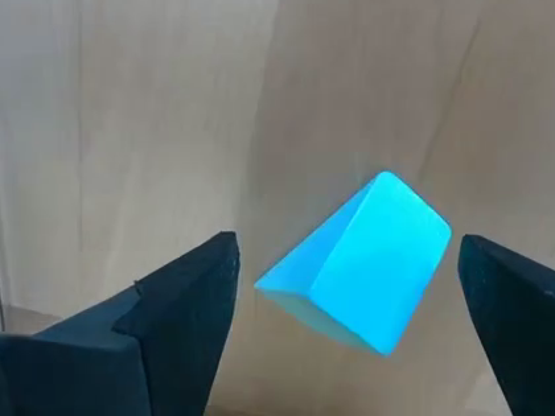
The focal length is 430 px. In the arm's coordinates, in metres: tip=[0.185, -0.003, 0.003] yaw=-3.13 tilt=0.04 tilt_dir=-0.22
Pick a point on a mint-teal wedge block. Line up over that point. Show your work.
Mint-teal wedge block: pixel (356, 262)
Going straight down, the gripper lands at: (349, 258)
Error right in the picture ~ 0.002 m
Error up in the picture ~ 0.000 m
Picture right, in the arm's axes = (cos(yaw), sin(yaw)) = (cos(-3.13), sin(-3.13)) = (-1.000, -0.012)
Picture up, in the arm's axes = (-sin(yaw), cos(yaw)) = (0.012, -1.000)
Move = error right * picture right + error up * picture up = 0.002 * (-1.000, -0.012) + 0.000 * (0.012, -1.000) = (-0.002, 0.000) m
Goal = tip + move = (0.185, -0.003) + (-0.002, 0.000) = (0.183, -0.003) m
Distance to move = sqrt((-0.002)**2 + 0.000**2) = 0.002 m
Lined up already (within 0.02 m)? 0.002 < 0.02, so yes
